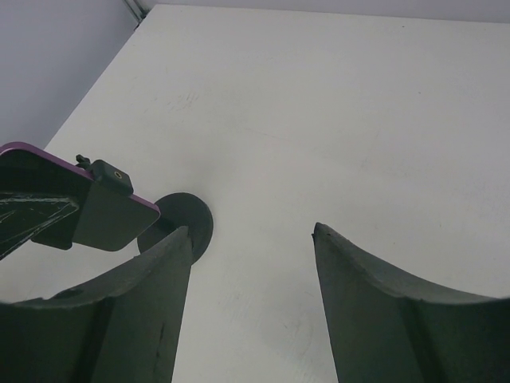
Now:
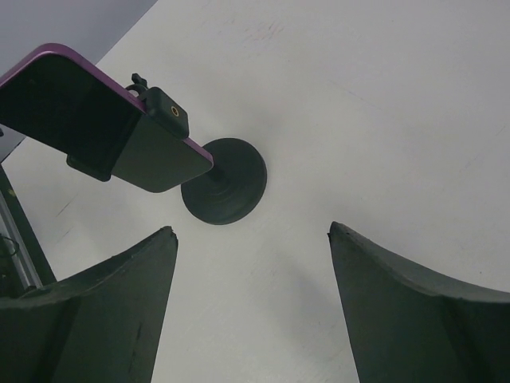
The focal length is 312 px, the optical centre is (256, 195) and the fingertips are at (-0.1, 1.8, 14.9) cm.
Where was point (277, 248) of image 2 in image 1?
[236, 276]
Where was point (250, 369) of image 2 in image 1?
out of view
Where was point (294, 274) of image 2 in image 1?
[256, 292]
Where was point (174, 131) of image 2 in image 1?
[120, 190]
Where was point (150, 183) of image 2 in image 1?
[108, 242]
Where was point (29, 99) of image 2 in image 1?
out of view
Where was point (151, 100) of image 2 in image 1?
[97, 170]
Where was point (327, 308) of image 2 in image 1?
[290, 311]
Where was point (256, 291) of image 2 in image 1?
[226, 317]
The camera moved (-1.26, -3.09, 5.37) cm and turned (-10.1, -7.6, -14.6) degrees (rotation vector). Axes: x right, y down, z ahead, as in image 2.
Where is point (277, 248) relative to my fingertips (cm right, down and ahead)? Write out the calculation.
Same point in image 1: (236, 276)
Lens distortion: small
With the camera's turn undone = (236, 276) rotated by (10.1, 7.6, 14.6) degrees = (265, 217)
Disparity in y = 217 − 248 = -31 px
Pixels from centre = 217 − 195 = 22 px
Depth = (focal length × move down − pixels from centre × move ahead) / disparity = (312 × (-3.09) − 22 × 5.37) / (-31) = (-964.08 − 118.14) / (-31) = -1082.22 / (-31) = 34.9 cm
Right of the camera = (x − centre x) × depth / focal length = (277 − 256) × 34.9 / 312 = 2.3 cm
Down from the camera = (y − centre y) × depth / focal length = (248 − 195) × 34.9 / 312 = 5.9 cm
Offset = (right, down, depth) − fingertips = (2.3, 5.9, 34.9) − (-0.1, 1.8, 14.9) = (2.4, 4.1, 20.0) cm
Would closing now pinch that exact spot? no
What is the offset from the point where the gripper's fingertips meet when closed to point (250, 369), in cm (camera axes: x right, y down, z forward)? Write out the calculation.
Same point in image 1: out of view, so can't triangulate
Depth by eye ≈ 30.6 cm
Right of the camera ≈ -0.5 cm
Down from the camera ≈ 17.2 cm
Offset = (right, down, depth) − fingertips = (-0.5, 17.2, 30.6) − (-0.1, 1.8, 14.9) = (-0.4, 15.4, 15.7) cm
Would closing now pinch that exact spot? no
